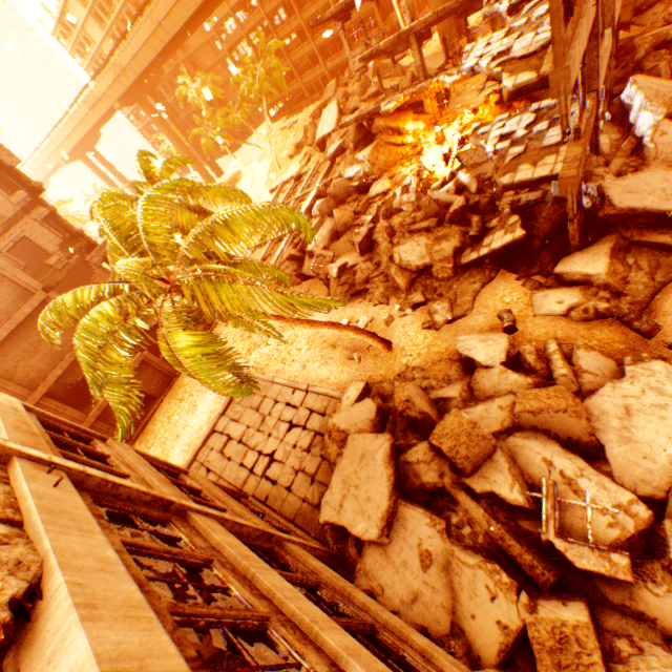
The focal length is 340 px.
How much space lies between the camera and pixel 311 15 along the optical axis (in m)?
43.5

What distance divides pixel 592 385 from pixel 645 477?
110 inches

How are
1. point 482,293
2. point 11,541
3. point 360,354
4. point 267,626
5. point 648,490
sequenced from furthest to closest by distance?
point 360,354, point 482,293, point 648,490, point 267,626, point 11,541

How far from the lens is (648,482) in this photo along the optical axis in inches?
296

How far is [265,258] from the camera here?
2881cm

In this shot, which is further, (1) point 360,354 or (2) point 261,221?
(1) point 360,354

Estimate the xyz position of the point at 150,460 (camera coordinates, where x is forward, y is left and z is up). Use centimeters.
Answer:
(1055, 582, -391)

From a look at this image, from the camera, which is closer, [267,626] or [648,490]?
[267,626]

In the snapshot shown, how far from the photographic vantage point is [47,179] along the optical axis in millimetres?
73438

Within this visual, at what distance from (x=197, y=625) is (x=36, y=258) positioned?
106ft

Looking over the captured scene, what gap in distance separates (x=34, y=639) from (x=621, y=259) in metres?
15.6

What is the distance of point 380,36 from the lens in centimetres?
2256

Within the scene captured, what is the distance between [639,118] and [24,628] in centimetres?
2156

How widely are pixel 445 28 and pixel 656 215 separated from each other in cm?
3061

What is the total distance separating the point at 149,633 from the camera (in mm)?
2482

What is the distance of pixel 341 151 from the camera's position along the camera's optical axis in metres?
28.7

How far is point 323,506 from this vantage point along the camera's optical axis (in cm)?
1023

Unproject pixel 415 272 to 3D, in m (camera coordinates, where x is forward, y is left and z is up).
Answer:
(15.91, -3.75, 3.01)

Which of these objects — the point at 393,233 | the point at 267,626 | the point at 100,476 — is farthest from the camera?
the point at 393,233

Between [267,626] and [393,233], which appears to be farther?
[393,233]

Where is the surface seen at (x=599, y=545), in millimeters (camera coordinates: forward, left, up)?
(6688, -5235, -4169)

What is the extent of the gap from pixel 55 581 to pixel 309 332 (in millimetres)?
16313

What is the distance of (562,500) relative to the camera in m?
7.36
